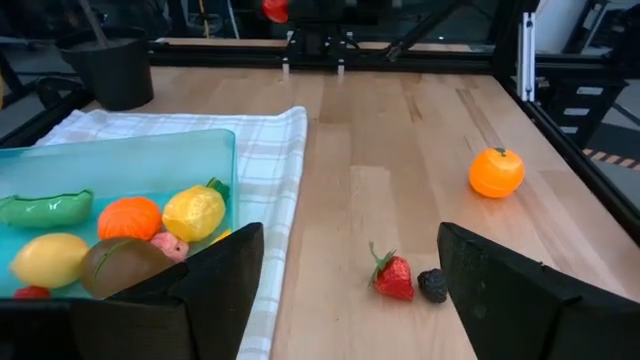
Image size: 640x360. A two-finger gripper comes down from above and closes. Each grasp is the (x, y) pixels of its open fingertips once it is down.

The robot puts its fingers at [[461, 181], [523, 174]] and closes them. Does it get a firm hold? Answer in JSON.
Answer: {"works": true}

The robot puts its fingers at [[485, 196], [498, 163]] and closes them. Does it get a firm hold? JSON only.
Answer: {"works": true}

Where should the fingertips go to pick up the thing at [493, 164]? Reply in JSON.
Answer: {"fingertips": [[468, 162], [516, 197]]}

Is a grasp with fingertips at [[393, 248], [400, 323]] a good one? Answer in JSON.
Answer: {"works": true}

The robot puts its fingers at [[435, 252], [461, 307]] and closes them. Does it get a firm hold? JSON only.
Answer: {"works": false, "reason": "misses"}

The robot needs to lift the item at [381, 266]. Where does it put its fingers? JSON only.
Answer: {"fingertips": [[361, 272], [426, 293]]}

